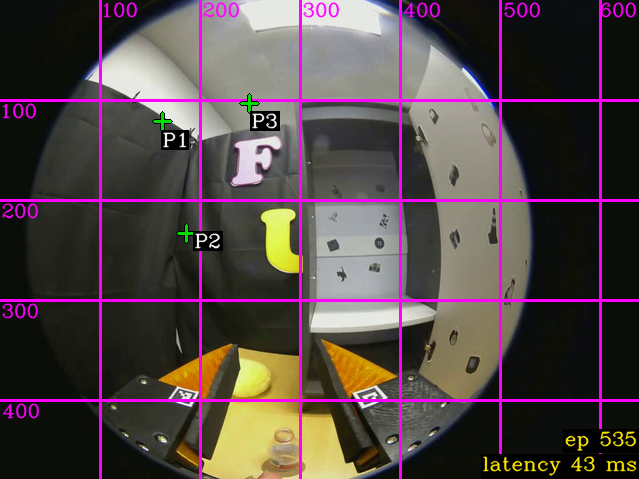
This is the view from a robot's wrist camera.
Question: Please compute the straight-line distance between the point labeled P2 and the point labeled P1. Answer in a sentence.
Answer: The actual distance between the point labeled P2 and the point labeled P1 is close to 0.928 meters.

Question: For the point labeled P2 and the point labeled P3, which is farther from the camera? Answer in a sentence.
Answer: Looking at the point labeled P2 and the point labeled P3, the one further back is the point labeled P3.

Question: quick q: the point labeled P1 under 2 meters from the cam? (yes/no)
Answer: Yes

